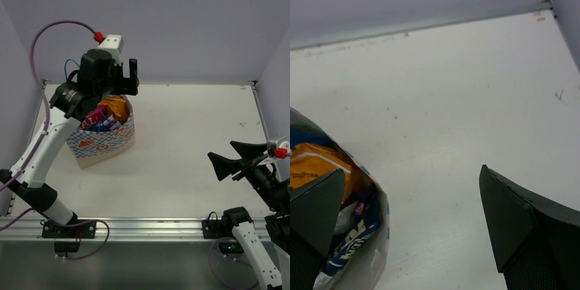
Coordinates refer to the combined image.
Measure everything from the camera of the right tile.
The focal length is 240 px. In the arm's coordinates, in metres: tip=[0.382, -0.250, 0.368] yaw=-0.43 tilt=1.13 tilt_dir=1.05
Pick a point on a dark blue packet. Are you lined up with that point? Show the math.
Dark blue packet: at (347, 254)
Going straight down, the gripper lands at: (385, 206)
Gap right in the image: about -0.053 m
Gap up in the image: about -0.065 m
Image right, in the arm's axes = (cos(yaw), sin(yaw)) = (cos(-0.43), sin(-0.43)) = (0.909, -0.417)
Image up, in the arm's axes = (-sin(yaw), cos(yaw)) = (0.417, 0.909)
Move = gap right * image right + gap up * image up = -0.053 * (0.909, -0.417) + (-0.065) * (0.417, 0.909) = (-0.075, -0.037) m
Goal = tip + move = (0.382, -0.250) + (-0.075, -0.037) = (0.307, -0.287) m
Length of the move = sqrt((-0.075)^2 + (-0.037)^2) = 0.084 m
Lined up (within 0.02 m)? 0.084 >= 0.02, so no
